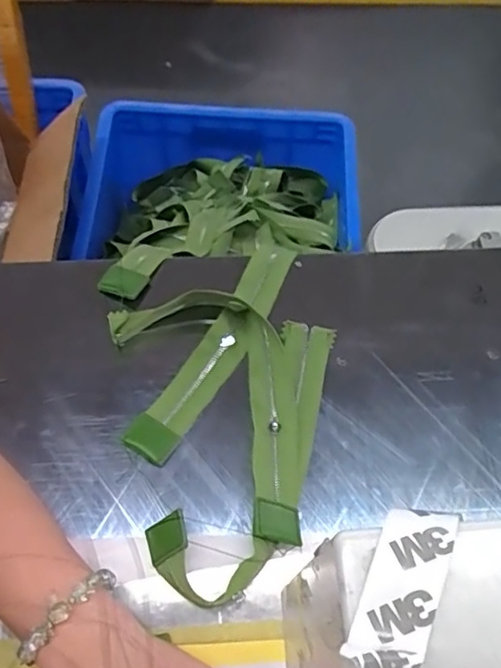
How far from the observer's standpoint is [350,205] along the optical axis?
2.591ft

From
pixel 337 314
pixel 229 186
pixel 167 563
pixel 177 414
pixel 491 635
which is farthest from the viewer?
pixel 229 186

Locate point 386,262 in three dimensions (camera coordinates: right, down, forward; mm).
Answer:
(113, -57, 474)

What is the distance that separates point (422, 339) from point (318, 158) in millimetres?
514

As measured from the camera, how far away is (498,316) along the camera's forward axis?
0.45 meters

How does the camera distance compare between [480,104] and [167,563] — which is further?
[480,104]

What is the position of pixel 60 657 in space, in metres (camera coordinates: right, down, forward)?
(-0.099, 0.170, 0.269)

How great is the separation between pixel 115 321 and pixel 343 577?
0.34 metres

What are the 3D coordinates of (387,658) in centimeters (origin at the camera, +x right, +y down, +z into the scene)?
(2.7, 6.3, 10.2)

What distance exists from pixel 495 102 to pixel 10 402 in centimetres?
204.4

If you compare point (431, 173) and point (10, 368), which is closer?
point (10, 368)

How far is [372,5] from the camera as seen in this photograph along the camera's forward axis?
6.539 ft

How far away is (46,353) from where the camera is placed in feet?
1.42

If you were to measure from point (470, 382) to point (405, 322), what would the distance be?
6.8 cm

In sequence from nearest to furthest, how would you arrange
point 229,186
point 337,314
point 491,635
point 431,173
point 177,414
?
point 491,635, point 177,414, point 337,314, point 229,186, point 431,173

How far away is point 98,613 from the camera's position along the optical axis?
283 millimetres

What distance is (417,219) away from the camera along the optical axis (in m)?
0.65

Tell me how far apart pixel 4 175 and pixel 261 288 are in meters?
0.44

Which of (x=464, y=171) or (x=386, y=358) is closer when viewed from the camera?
(x=386, y=358)

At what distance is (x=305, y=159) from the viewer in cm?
88.2

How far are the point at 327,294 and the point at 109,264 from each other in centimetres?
17.9

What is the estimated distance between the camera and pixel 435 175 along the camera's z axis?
77.30 inches

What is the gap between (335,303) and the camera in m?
0.45
